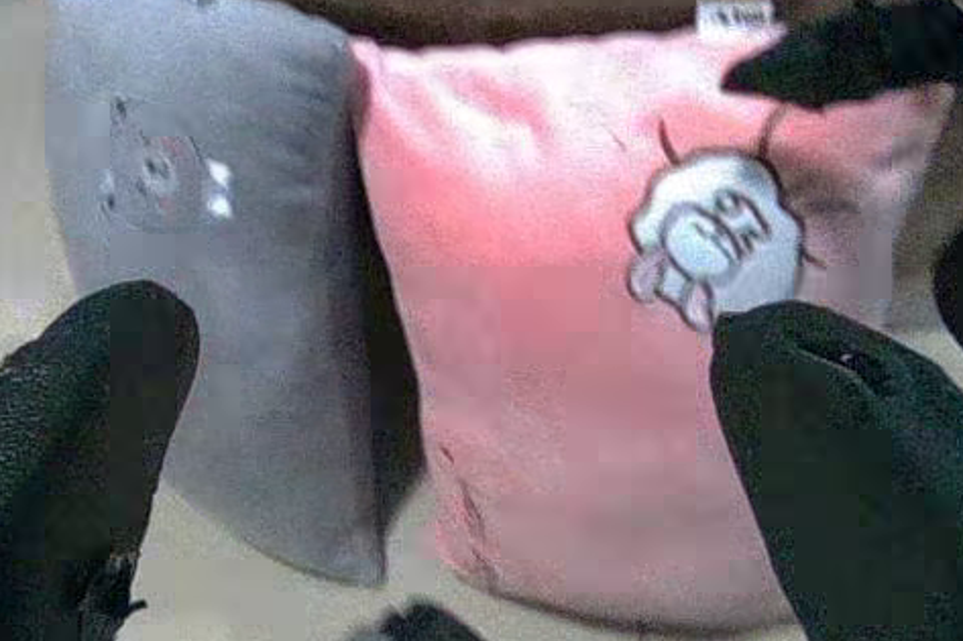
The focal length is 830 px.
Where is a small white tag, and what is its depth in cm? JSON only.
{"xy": [721, 17], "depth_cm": 36.0}
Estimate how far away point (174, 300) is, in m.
0.102
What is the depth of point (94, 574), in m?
0.072
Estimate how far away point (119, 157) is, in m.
0.456
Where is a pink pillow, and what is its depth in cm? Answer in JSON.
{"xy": [577, 200], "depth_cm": 36.6}
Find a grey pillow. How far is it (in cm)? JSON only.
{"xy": [196, 114], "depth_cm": 42.5}
